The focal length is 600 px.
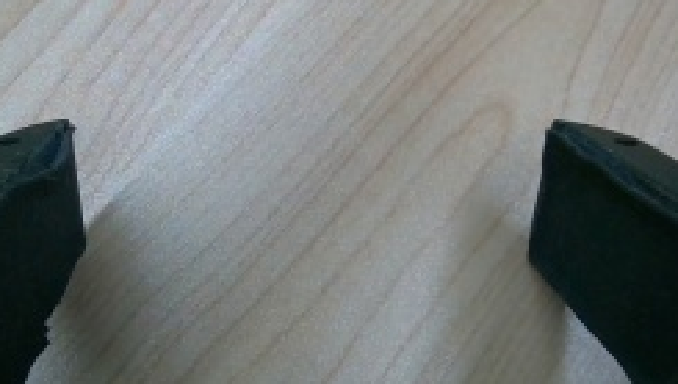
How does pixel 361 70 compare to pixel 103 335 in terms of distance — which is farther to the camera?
pixel 361 70

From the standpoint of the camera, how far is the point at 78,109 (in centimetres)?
10.9

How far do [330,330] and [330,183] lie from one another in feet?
0.086

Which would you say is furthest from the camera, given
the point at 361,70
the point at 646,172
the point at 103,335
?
the point at 361,70

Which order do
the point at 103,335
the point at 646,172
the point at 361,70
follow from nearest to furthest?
the point at 646,172
the point at 103,335
the point at 361,70

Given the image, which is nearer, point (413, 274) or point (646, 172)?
point (646, 172)

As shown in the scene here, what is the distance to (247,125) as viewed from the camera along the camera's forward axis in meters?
0.112

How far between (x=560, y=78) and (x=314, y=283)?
6.4 cm

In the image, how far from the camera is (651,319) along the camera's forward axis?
7.4 centimetres

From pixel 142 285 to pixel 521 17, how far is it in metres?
0.093

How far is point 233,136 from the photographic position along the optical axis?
111 mm

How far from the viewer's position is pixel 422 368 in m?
0.100

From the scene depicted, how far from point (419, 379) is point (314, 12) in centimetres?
7.4

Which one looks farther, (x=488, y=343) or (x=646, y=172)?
(x=488, y=343)

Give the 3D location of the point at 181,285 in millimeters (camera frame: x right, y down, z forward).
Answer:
(-27, 16, 100)

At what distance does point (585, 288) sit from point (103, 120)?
3.34 inches

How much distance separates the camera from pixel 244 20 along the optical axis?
121 millimetres

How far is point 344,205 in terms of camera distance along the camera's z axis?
109 millimetres

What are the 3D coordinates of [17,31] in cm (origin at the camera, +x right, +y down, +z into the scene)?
(-6.5, -3.3, 11.4)

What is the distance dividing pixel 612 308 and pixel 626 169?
0.057 feet

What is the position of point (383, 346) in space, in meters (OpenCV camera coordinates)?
(0.007, 0.025, 0.100)

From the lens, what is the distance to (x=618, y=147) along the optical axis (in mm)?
82

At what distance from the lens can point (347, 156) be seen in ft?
0.368
